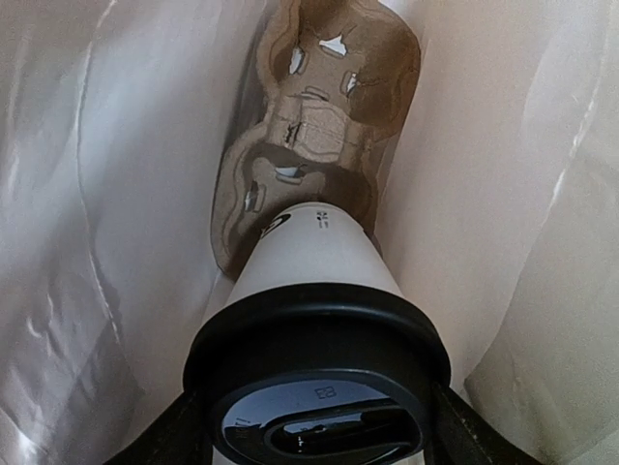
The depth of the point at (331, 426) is 8.6 centimeters.
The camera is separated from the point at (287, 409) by 7.8 centimeters.
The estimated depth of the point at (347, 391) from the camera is 7.7 centimeters.
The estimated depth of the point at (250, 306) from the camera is 8.1 centimeters.
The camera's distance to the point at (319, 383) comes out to 7.5 centimeters.
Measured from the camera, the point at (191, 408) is 7.7 centimeters away.
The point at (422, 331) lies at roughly 8.2 centimeters from the camera.
